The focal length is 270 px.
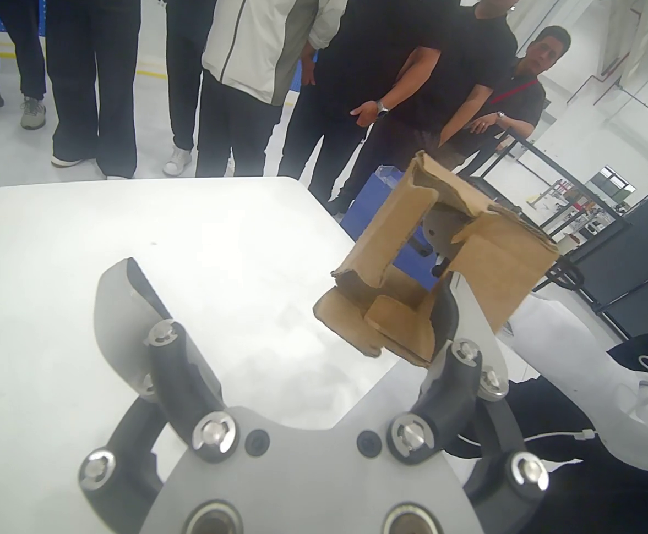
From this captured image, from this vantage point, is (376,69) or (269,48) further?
(376,69)

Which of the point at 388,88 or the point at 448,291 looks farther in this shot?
the point at 388,88

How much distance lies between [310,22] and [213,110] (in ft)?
1.581

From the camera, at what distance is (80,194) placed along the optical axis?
17.32 inches

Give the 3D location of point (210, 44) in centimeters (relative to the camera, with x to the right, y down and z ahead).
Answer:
(-39.4, -77.6, 84.8)

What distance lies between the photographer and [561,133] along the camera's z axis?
4766mm

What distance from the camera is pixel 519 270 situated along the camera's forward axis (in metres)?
0.129

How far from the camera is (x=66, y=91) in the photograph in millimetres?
965

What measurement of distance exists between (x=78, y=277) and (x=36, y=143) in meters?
1.587

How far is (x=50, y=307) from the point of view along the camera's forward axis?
1.042 feet

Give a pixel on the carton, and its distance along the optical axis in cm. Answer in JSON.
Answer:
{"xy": [490, 268], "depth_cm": 13.3}

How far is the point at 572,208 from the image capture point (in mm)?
4021

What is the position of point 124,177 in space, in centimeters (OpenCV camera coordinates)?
(-103.6, -46.1, 128.1)

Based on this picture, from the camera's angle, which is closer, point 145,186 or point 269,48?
point 145,186

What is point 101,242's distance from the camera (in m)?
0.407

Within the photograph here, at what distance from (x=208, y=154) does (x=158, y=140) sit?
855 mm

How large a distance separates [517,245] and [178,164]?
183.3cm

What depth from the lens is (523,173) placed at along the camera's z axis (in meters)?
4.663
